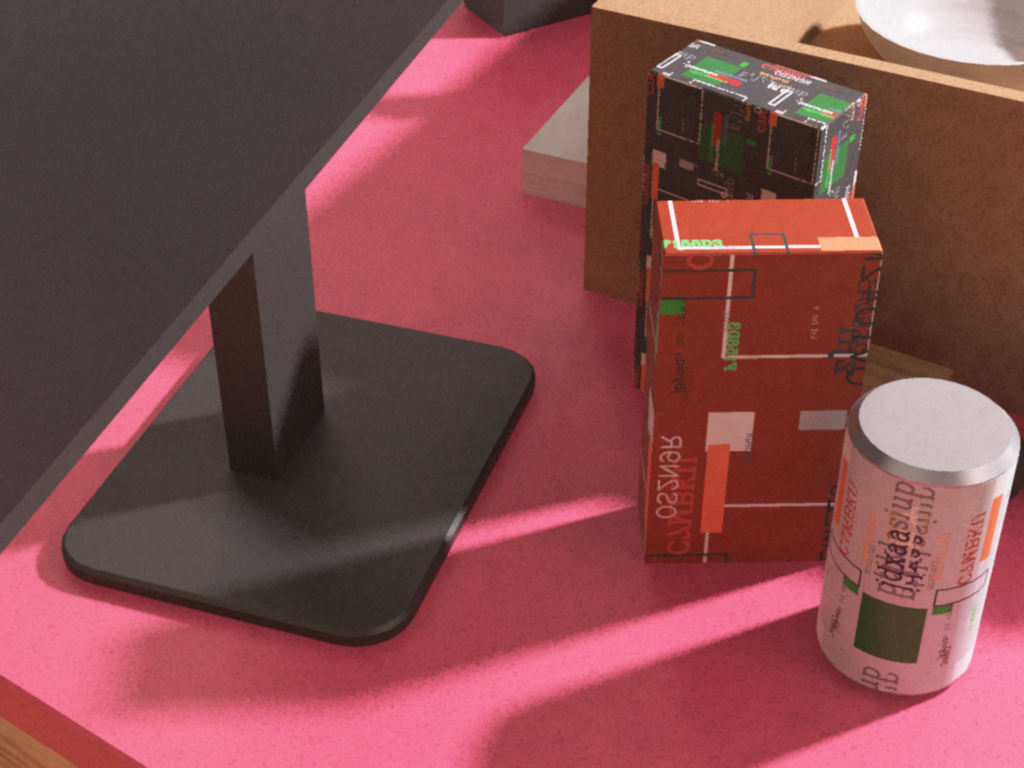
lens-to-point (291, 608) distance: 738 millimetres
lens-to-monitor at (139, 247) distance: 610 millimetres
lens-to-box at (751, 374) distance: 710 millimetres
